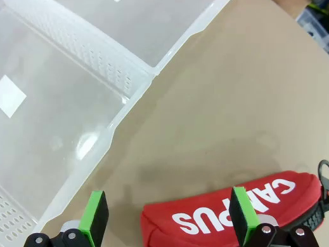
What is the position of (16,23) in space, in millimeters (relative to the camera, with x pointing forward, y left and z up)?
(260, 212, 145)

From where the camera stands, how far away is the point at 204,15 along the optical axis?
21.9cm

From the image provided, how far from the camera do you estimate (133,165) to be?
257 millimetres

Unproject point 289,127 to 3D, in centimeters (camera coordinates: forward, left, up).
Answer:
(29.7, -17.8, -0.6)

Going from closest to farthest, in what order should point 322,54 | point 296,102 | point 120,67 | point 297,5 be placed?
point 120,67
point 296,102
point 322,54
point 297,5

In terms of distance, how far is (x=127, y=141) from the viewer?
26.1 centimetres

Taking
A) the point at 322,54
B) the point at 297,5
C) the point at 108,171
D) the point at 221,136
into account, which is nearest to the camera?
the point at 108,171

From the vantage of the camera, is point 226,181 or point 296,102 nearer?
point 226,181

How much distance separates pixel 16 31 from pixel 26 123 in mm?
138

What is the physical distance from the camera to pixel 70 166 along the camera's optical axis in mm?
244

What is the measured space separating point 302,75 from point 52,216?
1.244 ft

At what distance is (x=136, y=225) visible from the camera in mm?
246

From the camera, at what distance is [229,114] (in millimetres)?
285

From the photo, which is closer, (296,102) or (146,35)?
(146,35)

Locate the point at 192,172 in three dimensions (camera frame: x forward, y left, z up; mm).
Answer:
(266, -34, -58)

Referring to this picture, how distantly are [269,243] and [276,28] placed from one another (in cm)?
34.6

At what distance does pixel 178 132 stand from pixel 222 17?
0.185 meters

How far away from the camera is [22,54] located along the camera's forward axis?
0.255 m

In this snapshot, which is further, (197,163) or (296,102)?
(296,102)

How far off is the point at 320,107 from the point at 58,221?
40.9 cm

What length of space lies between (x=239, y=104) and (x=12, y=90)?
293 mm

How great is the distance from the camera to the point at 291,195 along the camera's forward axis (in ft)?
0.690

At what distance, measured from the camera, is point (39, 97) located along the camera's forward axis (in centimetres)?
25.1
